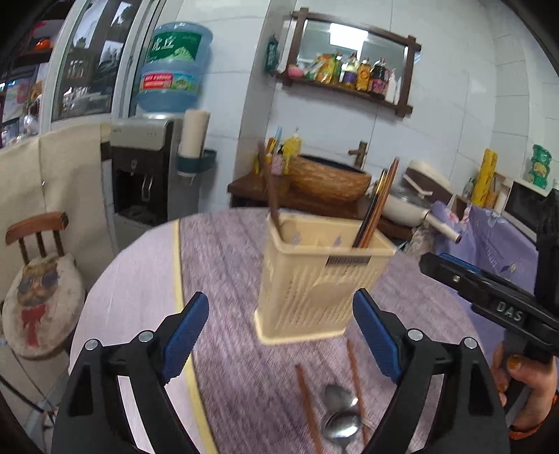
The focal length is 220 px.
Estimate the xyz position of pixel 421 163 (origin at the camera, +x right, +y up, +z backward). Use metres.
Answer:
(0.726, 0.365, -0.884)

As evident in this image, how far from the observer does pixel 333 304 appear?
9.47 inches

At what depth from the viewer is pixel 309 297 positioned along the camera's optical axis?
8.72 inches

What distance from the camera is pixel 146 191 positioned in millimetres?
692

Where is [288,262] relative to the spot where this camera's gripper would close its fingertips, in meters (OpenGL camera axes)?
(0.007, 0.009, -0.058)

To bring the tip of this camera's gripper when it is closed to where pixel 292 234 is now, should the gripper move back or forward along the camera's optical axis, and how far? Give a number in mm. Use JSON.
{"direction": "forward", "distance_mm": 123}

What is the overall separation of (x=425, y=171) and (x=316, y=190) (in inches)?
23.63

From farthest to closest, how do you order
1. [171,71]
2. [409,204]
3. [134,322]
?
[409,204] > [171,71] > [134,322]

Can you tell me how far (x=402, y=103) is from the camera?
869 mm

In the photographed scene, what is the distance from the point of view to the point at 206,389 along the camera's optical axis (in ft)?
0.591

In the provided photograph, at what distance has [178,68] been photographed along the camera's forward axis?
519 mm

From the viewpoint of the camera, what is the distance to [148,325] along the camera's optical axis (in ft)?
0.750

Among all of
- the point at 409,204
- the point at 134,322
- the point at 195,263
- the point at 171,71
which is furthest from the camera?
the point at 409,204

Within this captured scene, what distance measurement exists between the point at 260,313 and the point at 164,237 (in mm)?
272

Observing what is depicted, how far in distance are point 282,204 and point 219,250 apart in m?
0.447

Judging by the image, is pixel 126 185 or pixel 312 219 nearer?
pixel 312 219

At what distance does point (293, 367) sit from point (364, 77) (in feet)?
4.018

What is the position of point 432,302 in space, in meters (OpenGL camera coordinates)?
(0.349, -0.158, -0.382)

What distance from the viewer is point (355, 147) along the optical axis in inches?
42.66

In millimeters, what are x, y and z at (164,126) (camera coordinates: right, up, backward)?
(-371, 344, -548)

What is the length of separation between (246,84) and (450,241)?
3.397 ft

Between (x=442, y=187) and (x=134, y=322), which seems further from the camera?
(x=442, y=187)

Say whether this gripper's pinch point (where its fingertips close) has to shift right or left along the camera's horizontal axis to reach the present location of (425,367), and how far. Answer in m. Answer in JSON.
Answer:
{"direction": "right", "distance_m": 0.051}

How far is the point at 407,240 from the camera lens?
30.89 inches

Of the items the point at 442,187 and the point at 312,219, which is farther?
the point at 442,187

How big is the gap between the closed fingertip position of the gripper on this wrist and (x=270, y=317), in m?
0.120

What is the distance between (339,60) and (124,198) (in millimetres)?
1246
